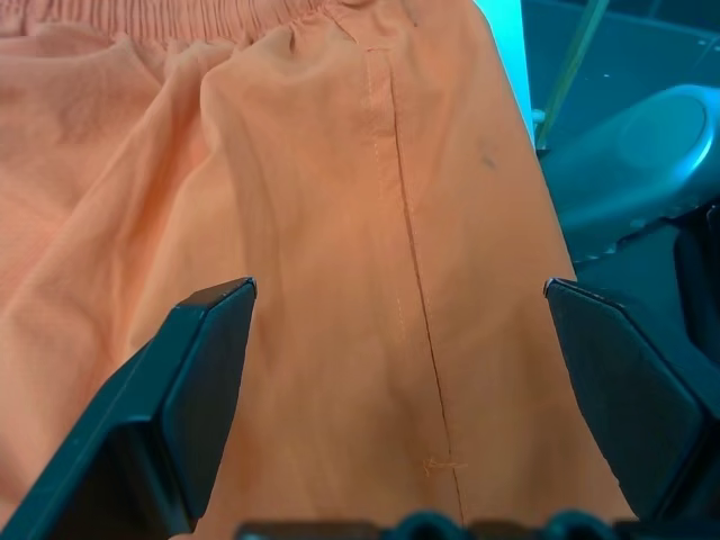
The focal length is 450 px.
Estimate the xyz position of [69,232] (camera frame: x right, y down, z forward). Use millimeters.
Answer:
(-79, -11, 120)

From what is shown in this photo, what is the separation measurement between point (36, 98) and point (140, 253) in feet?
0.220

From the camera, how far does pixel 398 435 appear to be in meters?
0.117

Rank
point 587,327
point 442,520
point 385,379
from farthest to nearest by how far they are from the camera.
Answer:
1. point 385,379
2. point 587,327
3. point 442,520

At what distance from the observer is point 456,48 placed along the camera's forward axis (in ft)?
0.508

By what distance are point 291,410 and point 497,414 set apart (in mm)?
54

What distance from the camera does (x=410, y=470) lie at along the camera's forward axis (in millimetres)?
114

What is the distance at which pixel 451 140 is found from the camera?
0.144m

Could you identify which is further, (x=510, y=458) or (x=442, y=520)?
(x=510, y=458)

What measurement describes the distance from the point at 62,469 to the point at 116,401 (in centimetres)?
1.0

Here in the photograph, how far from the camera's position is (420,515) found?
0.199ft

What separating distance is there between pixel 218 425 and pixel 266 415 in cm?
3.9

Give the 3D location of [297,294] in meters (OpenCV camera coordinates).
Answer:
(-0.018, 0.006, 0.130)

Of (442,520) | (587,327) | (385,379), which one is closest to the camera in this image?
(442,520)

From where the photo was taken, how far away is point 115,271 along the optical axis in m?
0.121

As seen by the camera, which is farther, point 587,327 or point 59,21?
point 59,21

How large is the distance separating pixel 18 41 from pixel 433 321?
0.167 metres

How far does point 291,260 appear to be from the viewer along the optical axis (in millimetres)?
133

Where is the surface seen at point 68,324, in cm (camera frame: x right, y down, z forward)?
(-7.4, 1.3, 11.2)

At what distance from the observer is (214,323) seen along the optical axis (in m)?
0.077

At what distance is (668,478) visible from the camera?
0.065 m

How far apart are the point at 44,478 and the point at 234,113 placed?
0.386 ft
